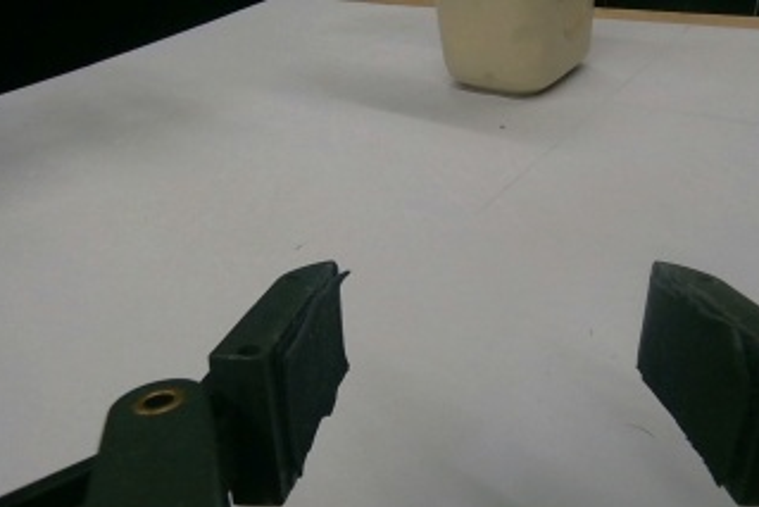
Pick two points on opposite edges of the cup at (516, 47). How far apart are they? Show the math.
Real size ≈ 9.2 cm
Opposite edges: (443, 47), (588, 47)
Size in pixels = 588 - 443 = 145 px
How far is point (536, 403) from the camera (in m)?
0.155
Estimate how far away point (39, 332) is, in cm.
20.9
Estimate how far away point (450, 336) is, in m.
0.180
